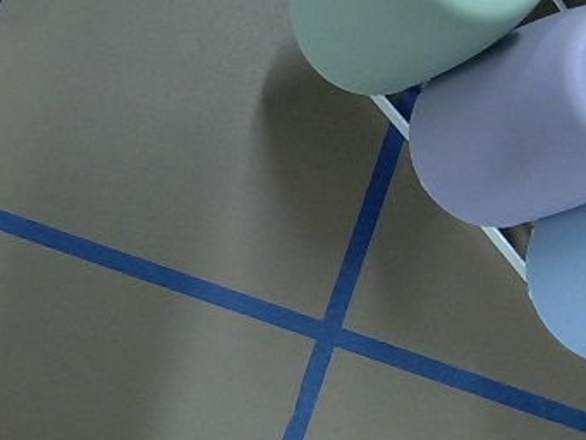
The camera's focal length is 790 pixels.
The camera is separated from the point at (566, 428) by 41.1 cm.
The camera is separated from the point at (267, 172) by 40.9 cm.
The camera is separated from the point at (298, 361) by 40.2 cm.
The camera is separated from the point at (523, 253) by 41.3 cm.
